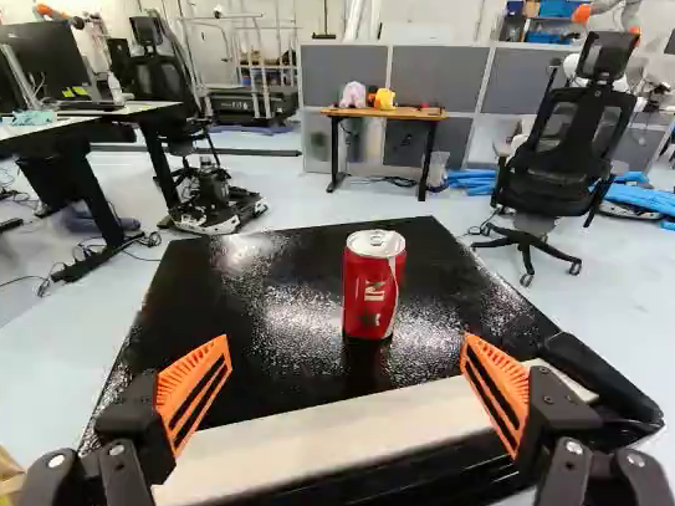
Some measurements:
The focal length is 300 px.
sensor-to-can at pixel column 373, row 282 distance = 0.26 m
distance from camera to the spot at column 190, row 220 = 2.14 m
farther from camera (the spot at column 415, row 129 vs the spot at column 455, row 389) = the spot at column 415, row 129
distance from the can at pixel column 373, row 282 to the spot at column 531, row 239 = 1.98 m
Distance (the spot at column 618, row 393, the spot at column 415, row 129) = 3.06 m
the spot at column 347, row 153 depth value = 3.23 m
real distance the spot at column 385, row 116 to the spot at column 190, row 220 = 1.68 m
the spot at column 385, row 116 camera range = 2.44 m
